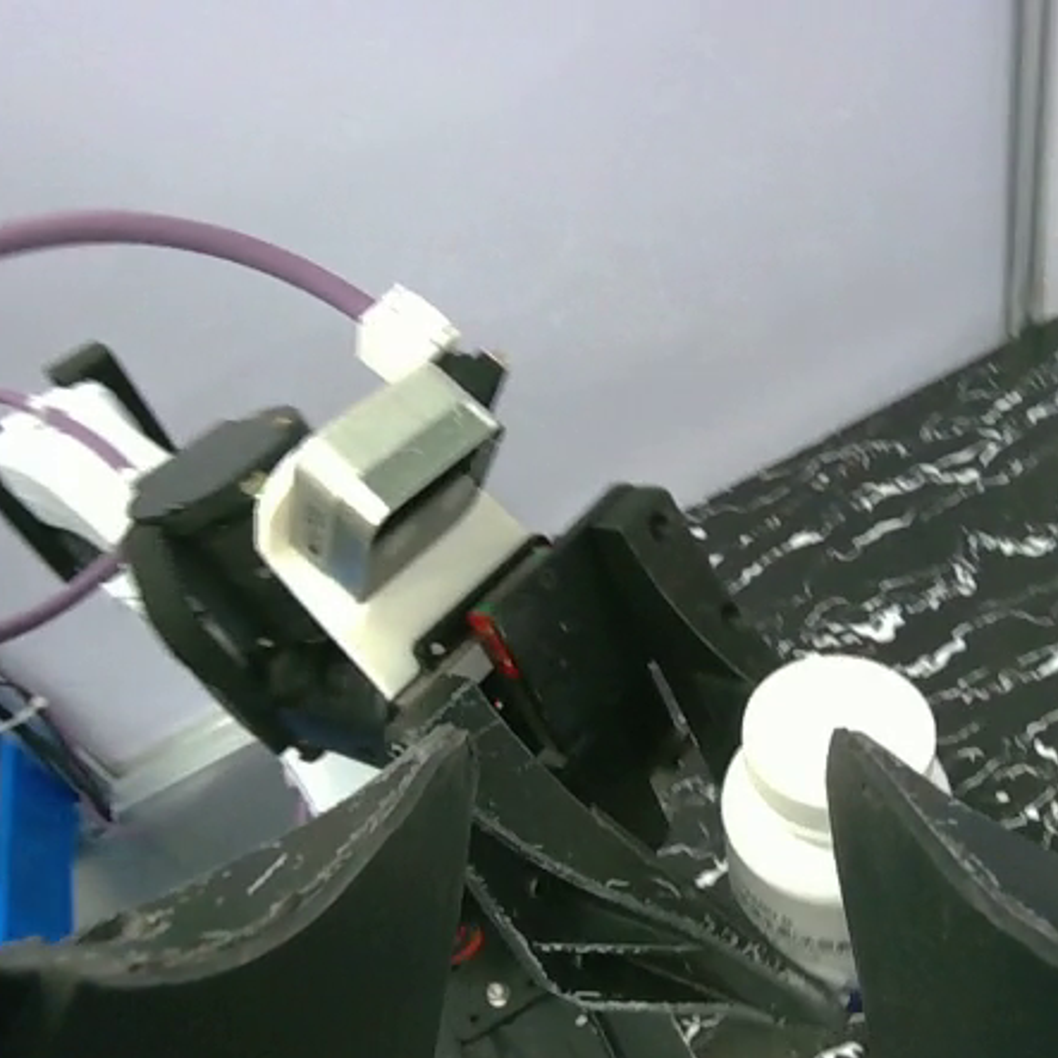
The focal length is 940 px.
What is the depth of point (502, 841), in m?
0.212
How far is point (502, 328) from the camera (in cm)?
77.5
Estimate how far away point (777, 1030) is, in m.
0.544
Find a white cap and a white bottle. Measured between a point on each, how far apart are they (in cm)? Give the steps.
White cap: pixel (825, 693), depth ≈ 19.7 cm
White bottle: pixel (782, 870), depth ≈ 19.6 cm
Difference across the image ≈ 3.8 cm
Depth difference = 19.7 - 19.6 = 0.1 cm
Straight-line distance = √(difference across the image² + depth difference²) = √(3.8² + 0.1²) = 3.8 cm
